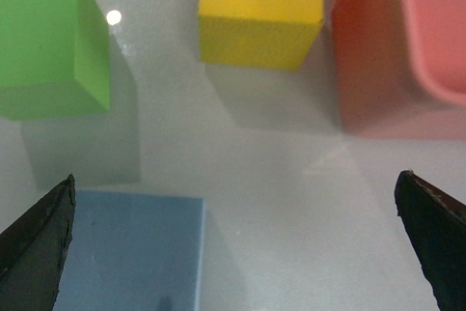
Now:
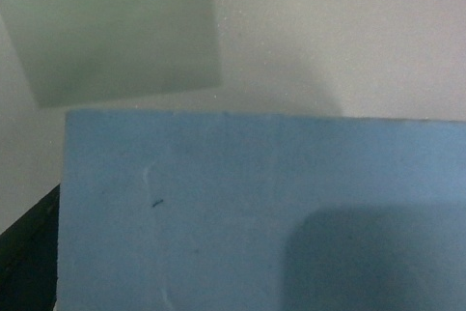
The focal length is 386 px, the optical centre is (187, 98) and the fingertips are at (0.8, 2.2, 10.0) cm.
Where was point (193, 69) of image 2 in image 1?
[126, 171]
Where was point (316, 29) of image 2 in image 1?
[191, 153]
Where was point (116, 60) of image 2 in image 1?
[84, 164]
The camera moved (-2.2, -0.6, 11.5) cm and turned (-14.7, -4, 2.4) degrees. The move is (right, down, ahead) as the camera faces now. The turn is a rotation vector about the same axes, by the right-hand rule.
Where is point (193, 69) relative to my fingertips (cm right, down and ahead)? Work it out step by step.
Same point in image 1: (126, 171)
Lens distortion: small
Without the rotation = (126, 171) rotated by (14.7, 4, -2.4) degrees = (155, 73)
Shift in x = 155 − 193 = -38 px
Pixels from centre = 155 − 187 = -32 px
Depth = (focal length × move right − pixels from centre × move ahead) / shift = (386 × (-2.2) − (-32) × 11.5) / (-38) = (-849.2 − (-368)) / (-38) = -481.2 / (-38) = 12.7 cm
Right of the camera = (x − centre x) × depth / focal length = (193 − 187) × 12.7 / 386 = 0.2 cm
Down from the camera = (y − centre y) × depth / focal length = (69 − 98) × 12.7 / 386 = -1.0 cm
From the fingertips = (right, down, depth) − fingertips = (0.2, -1.0, 12.7) − (0.8, 2.2, 10.0) = (-0.6, -3.2, 2.7) cm
Is that point where the fingertips would close? no
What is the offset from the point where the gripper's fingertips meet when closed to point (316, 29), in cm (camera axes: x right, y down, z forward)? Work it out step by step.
Same point in image 1: (191, 153)
Lens distortion: small
Without the rotation = (191, 153) rotated by (14.7, 4, -2.4) degrees = (218, 53)
Shift in x = 218 − 316 = -98 px
Pixels from centre = 218 − 187 = 31 px
Depth = (focal length × move right − pixels from centre × move ahead) / shift = (386 × (-2.2) − 31 × 11.5) / (-98) = (-849.2 − 356.5) / (-98) = -1205.7 / (-98) = 12.3 cm
Right of the camera = (x − centre x) × depth / focal length = (316 − 187) × 12.3 / 386 = 4.1 cm
Down from the camera = (y − centre y) × depth / focal length = (29 − 98) × 12.3 / 386 = -2.2 cm
From the fingertips = (right, down, depth) − fingertips = (4.1, -2.2, 12.3) − (0.8, 2.2, 10.0) = (3.3, -4.4, 2.3) cm
Is that point where the fingertips would close? no
